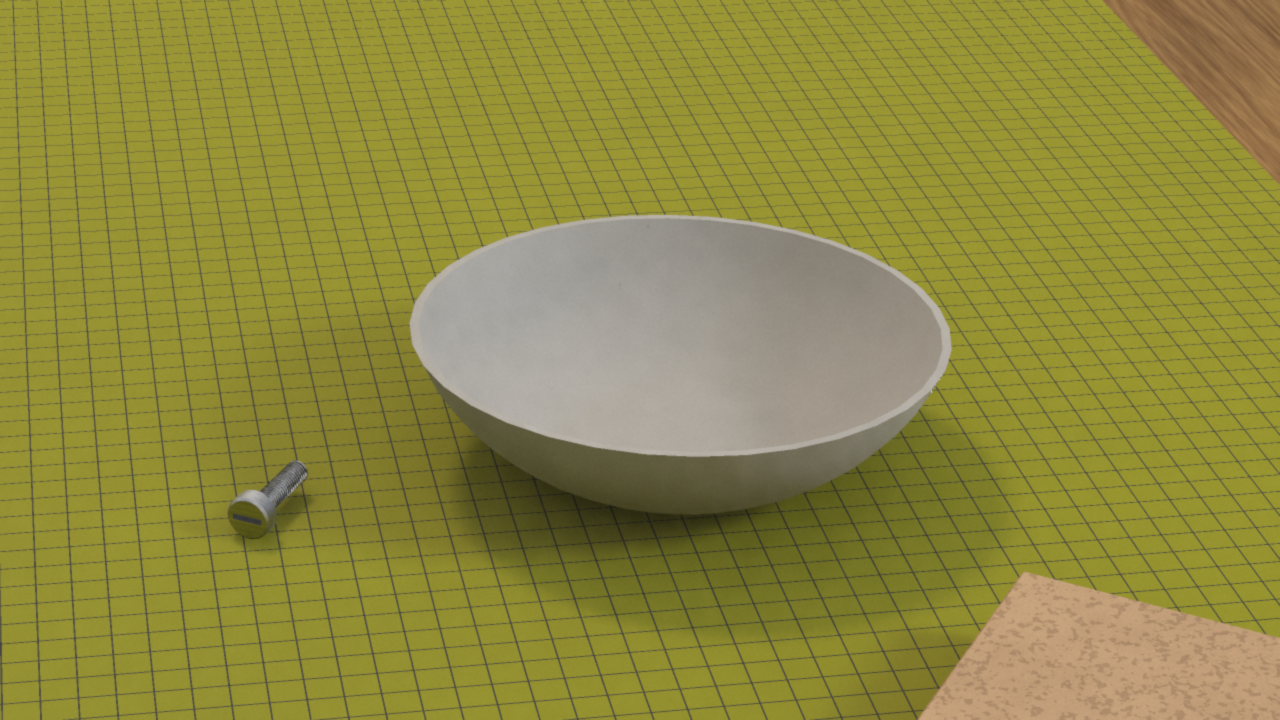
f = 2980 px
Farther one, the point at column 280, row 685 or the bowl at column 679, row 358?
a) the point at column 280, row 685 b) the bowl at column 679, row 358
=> b
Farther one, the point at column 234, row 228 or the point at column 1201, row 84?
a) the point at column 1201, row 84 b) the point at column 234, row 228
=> a
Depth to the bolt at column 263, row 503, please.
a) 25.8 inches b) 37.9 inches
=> b
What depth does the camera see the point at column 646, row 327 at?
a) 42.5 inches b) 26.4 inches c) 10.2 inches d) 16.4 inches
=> a
